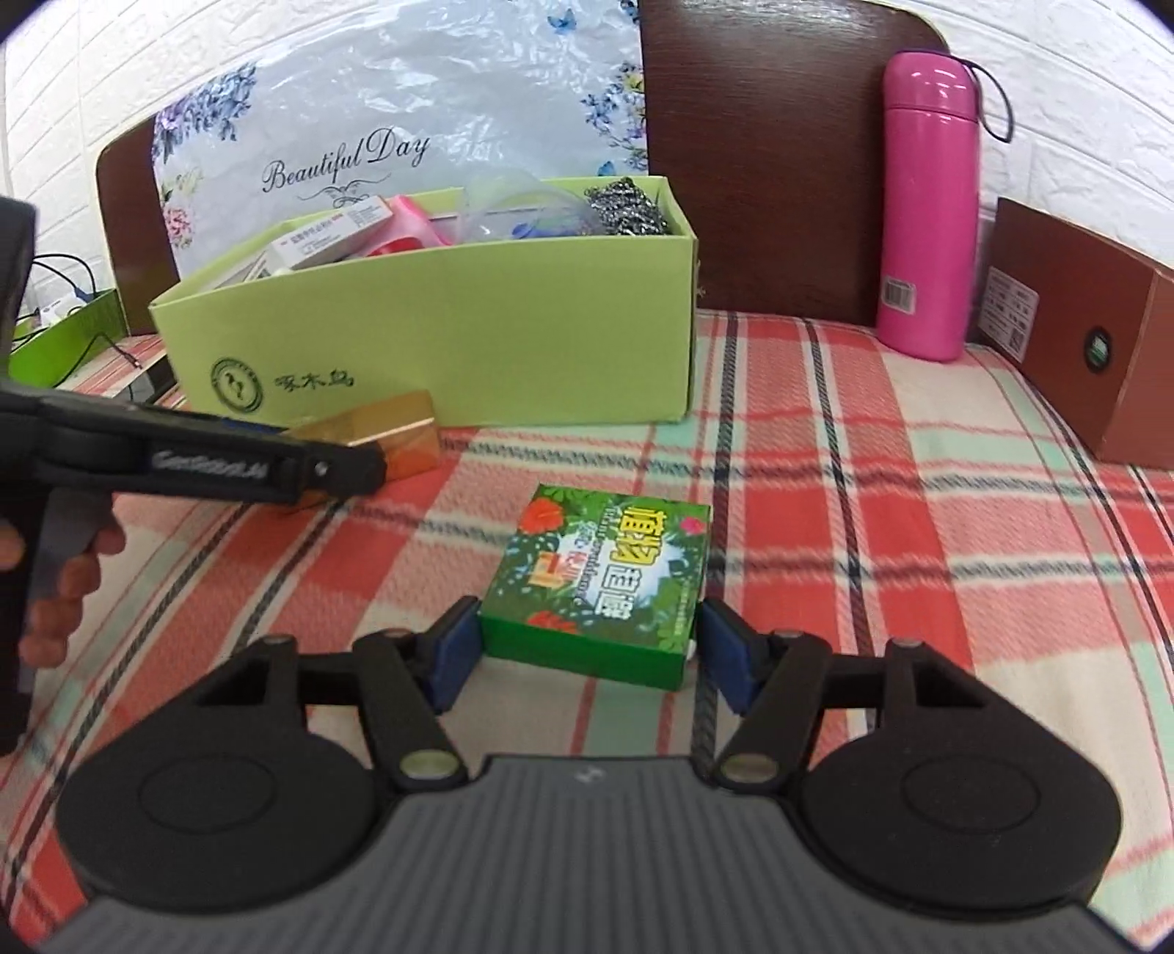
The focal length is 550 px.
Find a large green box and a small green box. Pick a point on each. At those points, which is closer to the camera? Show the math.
Large green box: at (532, 329), depth ≈ 21.8 cm
Small green box: at (596, 581), depth ≈ 13.7 cm
Depths: 13.7 < 21.8
Closer to the camera: small green box
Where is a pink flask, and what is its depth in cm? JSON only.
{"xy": [931, 91], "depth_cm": 20.5}
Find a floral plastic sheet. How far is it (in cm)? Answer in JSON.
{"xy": [405, 94], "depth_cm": 30.9}
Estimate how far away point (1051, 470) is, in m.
0.197
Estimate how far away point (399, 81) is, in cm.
30.3
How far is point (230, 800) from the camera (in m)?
0.042
